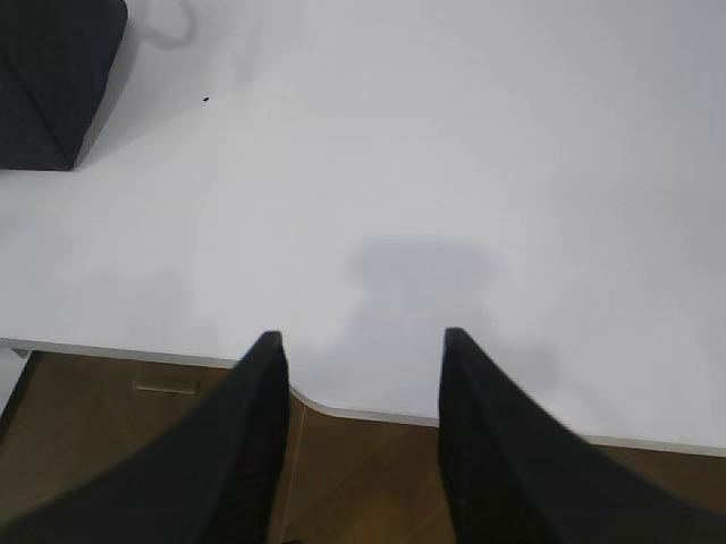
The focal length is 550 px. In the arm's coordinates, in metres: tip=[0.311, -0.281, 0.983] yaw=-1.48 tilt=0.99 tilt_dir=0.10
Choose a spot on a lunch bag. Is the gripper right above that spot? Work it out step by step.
Lunch bag: pixel (58, 79)
Where the gripper would land: (360, 510)
Gap right in the picture ≈ -0.227 m
Gap up in the picture ≈ 0.302 m
Picture right, in the arm's axes = (cos(yaw), sin(yaw)) = (cos(-1.48), sin(-1.48)) = (0.091, -0.996)
Picture up, in the arm's axes = (-sin(yaw), cos(yaw)) = (0.996, 0.091)
Move = gap right · picture right + gap up · picture up = -0.227 · (0.091, -0.996) + 0.302 · (0.996, 0.091) = (0.280, 0.254) m
Target = tip + move = (0.311, -0.281) + (0.280, 0.254) = (0.591, -0.027) m
Length of the move = √(0.280² + 0.254²) = 0.378 m
Lined up (within 0.02 m)? 0.378 ≥ 0.02, so no
